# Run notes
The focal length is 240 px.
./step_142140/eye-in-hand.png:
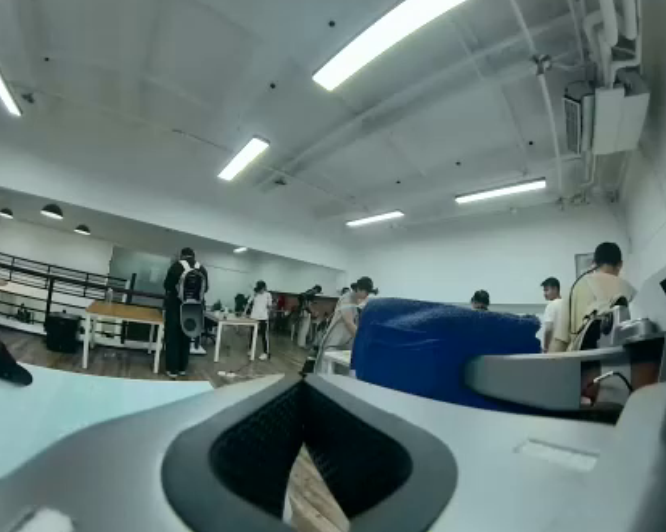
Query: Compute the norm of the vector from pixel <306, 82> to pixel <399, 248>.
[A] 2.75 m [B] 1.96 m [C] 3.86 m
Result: C
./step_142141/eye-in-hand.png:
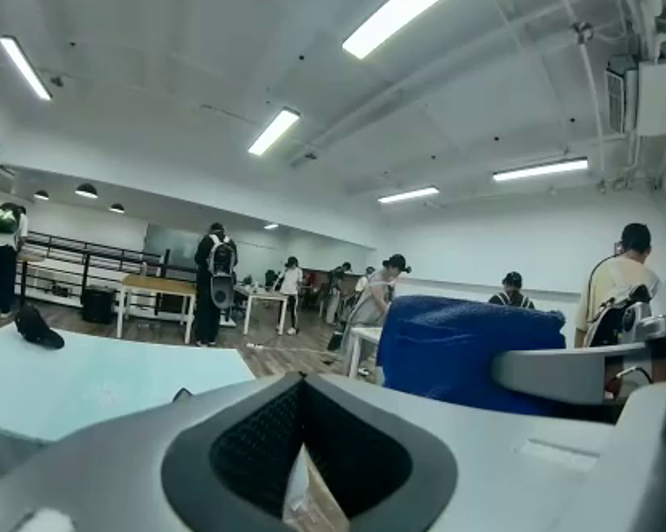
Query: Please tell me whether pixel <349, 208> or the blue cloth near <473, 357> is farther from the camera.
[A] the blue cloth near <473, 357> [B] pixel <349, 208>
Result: B
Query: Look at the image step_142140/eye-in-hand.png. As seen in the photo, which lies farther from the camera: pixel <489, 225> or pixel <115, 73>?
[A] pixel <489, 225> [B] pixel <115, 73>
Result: A
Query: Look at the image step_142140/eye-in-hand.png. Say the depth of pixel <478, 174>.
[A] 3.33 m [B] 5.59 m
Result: A
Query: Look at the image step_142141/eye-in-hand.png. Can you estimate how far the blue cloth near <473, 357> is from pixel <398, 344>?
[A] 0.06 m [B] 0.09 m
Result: A
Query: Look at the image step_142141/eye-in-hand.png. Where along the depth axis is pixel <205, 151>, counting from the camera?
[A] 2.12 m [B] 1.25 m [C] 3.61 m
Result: C
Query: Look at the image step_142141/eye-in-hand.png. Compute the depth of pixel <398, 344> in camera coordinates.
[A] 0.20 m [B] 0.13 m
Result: A
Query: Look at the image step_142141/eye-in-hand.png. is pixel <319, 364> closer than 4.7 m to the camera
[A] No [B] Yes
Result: B
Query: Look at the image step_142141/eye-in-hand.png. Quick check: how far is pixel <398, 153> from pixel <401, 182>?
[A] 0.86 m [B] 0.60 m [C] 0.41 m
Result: A
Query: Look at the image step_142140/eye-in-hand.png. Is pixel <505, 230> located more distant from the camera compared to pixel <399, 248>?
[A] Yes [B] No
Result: B
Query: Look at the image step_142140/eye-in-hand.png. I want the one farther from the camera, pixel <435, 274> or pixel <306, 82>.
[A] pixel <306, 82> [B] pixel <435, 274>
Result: B
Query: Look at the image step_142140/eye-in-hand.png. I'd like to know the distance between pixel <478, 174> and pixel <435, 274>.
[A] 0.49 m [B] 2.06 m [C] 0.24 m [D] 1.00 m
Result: B
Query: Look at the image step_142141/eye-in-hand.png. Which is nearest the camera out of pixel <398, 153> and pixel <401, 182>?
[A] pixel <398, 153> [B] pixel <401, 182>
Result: A
